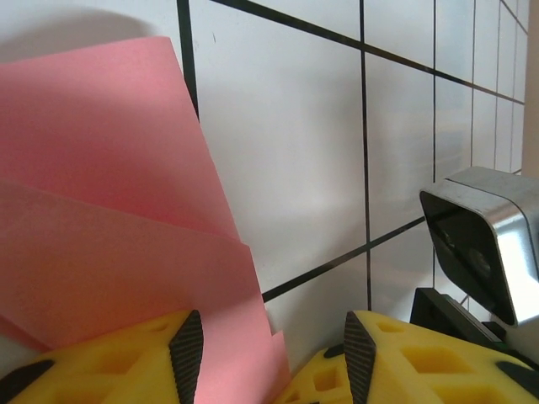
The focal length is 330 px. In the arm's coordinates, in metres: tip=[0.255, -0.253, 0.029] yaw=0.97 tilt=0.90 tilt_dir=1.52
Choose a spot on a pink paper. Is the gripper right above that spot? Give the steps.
Pink paper: pixel (99, 128)
Spot straight below the gripper: (234, 310)
Error right in the picture ≈ -0.038 m
Error up in the picture ≈ 0.052 m
Picture right, in the arm's axes = (cos(yaw), sin(yaw)) = (cos(0.97), sin(0.97)) = (0.565, 0.825)
Picture up, in the arm's axes = (-sin(yaw), cos(yaw)) = (-0.825, 0.565)
Move = error right · picture right + error up · picture up = -0.038 · (0.565, 0.825) + 0.052 · (-0.825, 0.565) = (-0.064, -0.002) m
Target = tip + move = (0.255, -0.253) + (-0.064, -0.002) = (0.191, -0.255) m
Distance to move = √((-0.064)² + (-0.002)²) = 0.064 m
Lined up (within 0.02 m)? 0.064 ≥ 0.02, so no
